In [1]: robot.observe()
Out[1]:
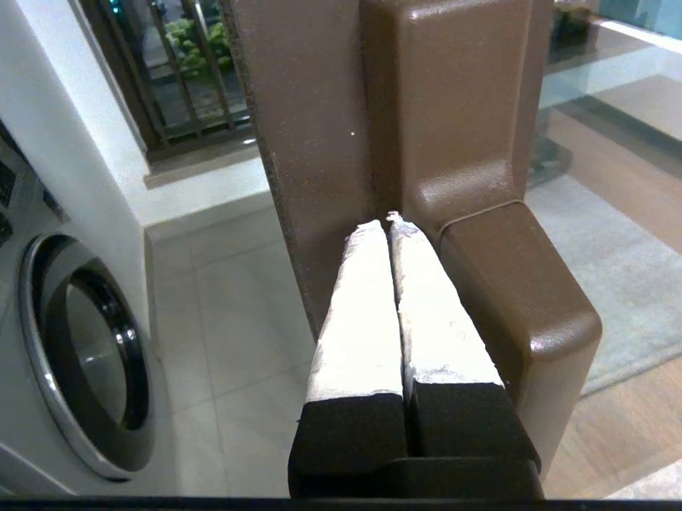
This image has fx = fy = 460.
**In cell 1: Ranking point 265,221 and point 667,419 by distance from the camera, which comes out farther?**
point 265,221

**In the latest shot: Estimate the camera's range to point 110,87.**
approx. 160 cm

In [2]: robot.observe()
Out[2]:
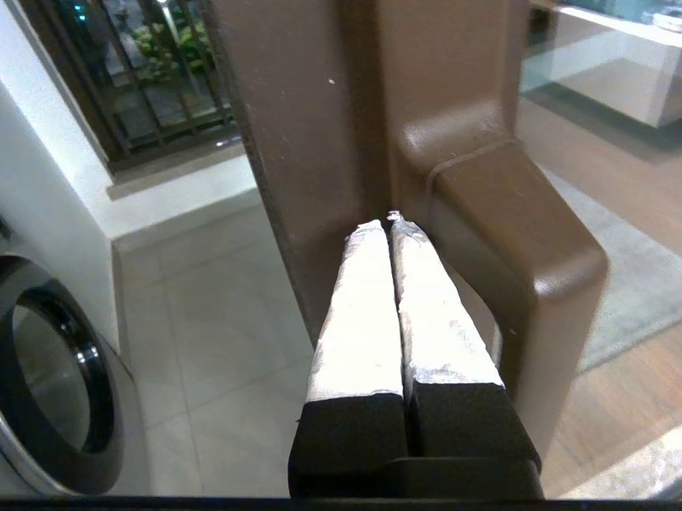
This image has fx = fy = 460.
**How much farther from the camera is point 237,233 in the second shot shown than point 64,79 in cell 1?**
37 cm

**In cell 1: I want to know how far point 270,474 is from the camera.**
approx. 122 cm

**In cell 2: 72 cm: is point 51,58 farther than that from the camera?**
yes

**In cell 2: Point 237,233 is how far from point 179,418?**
approx. 77 cm

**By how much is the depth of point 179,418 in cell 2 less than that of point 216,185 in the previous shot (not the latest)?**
56 cm

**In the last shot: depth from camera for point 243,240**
approx. 183 cm

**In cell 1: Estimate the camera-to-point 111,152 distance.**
approx. 167 cm

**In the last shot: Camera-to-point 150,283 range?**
approx. 174 cm

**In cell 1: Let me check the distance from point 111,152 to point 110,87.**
approx. 22 cm

